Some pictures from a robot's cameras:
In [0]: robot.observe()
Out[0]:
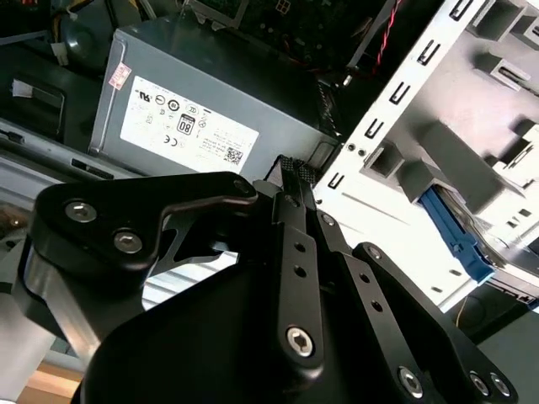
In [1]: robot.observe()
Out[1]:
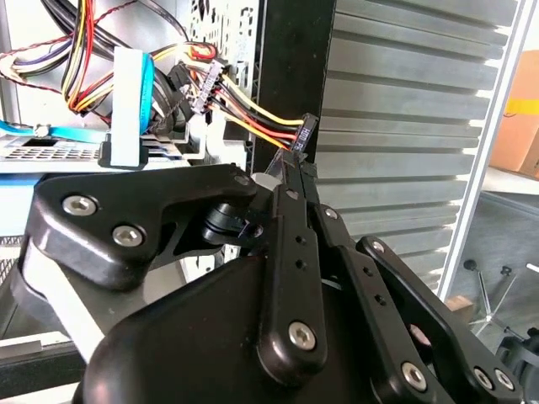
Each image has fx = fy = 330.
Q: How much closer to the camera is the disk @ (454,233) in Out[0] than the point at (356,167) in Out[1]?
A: 115 mm
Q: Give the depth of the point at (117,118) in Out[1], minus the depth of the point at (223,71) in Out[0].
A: -101 mm
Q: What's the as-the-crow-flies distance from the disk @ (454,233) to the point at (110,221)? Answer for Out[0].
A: around 299 mm
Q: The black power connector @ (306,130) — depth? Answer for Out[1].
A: around 150 mm
